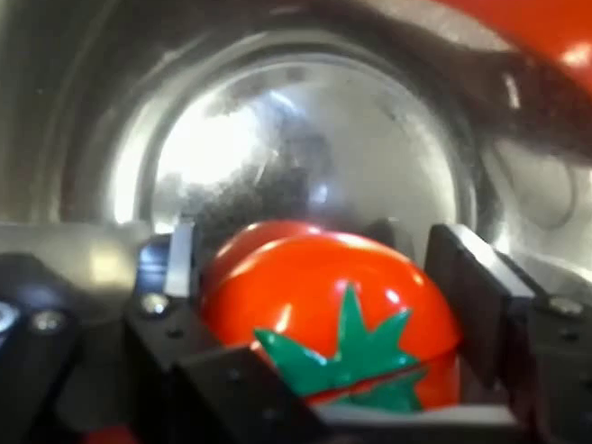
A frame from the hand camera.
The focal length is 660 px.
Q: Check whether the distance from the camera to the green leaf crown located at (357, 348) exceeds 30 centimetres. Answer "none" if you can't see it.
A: no
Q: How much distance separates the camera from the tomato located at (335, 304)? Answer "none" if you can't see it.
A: 14 centimetres
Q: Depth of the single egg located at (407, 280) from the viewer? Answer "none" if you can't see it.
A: none
